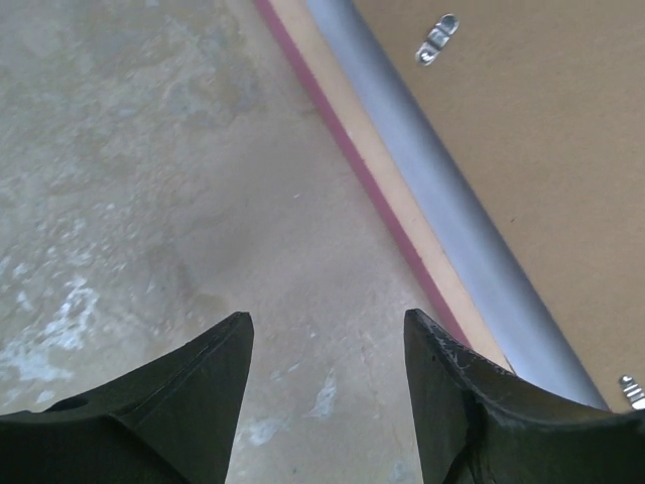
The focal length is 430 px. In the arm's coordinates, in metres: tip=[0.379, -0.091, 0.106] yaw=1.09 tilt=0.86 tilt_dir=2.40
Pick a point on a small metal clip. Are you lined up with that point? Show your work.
Small metal clip: pixel (634, 393)
Spot straight below the gripper: (287, 291)
Gap right in the image ≈ 0.205 m
Gap up in the image ≈ -0.064 m
Image right, in the arm's axes = (cos(yaw), sin(yaw)) = (cos(1.09), sin(1.09)) = (0.462, 0.887)
Image up, in the arm's axes = (-sin(yaw), cos(yaw)) = (-0.887, 0.462)
Move = gap right × image right + gap up × image up = 0.205 × (0.462, 0.887) + (-0.064) × (-0.887, 0.462) = (0.151, 0.152) m
New position = tip + move = (0.379, -0.091) + (0.151, 0.152) = (0.530, 0.061) m
Length of the move = √(0.151² + 0.152²) = 0.214 m
Lined up (within 0.02 m)? 0.214 ≥ 0.02, so no
